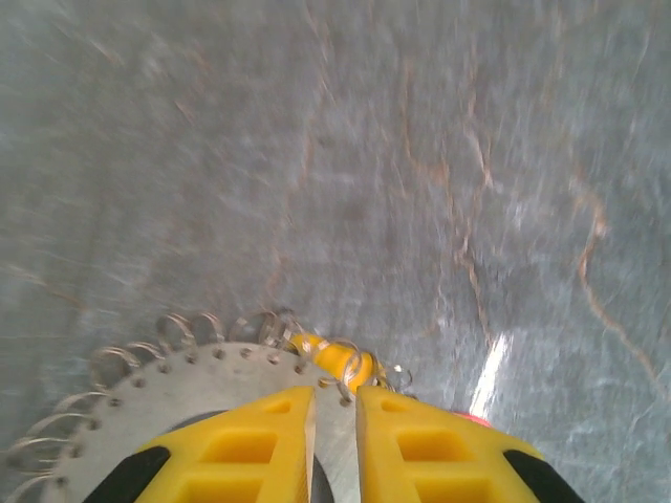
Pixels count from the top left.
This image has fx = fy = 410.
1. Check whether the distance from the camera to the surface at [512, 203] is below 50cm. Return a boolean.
True
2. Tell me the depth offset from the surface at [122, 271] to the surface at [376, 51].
With the surface at [122, 271] set to zero depth, the surface at [376, 51] sits at 4.8cm.
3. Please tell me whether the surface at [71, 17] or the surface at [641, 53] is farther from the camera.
Out of the surface at [71, 17] and the surface at [641, 53], the one further from the camera is the surface at [641, 53].
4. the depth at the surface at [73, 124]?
In this image, the depth of the surface at [73, 124] is roughly 20.4cm.
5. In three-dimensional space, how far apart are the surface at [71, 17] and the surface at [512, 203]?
The surface at [512, 203] lies at a distance from the surface at [71, 17] of about 25.7cm.
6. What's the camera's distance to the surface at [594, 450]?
The estimated depth of the surface at [594, 450] from the camera is 18.9cm.
